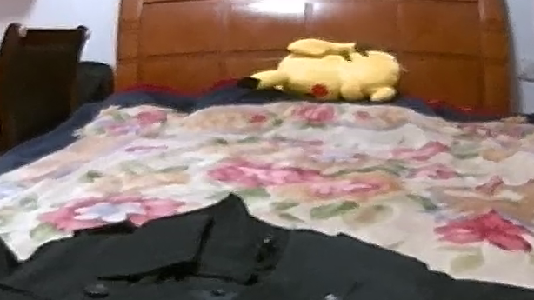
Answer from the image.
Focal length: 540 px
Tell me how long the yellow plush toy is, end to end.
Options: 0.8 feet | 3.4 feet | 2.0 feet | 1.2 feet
1.2 feet
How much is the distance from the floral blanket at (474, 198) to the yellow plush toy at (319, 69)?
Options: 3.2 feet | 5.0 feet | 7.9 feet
3.2 feet
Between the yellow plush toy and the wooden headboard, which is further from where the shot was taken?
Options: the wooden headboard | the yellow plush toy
the wooden headboard
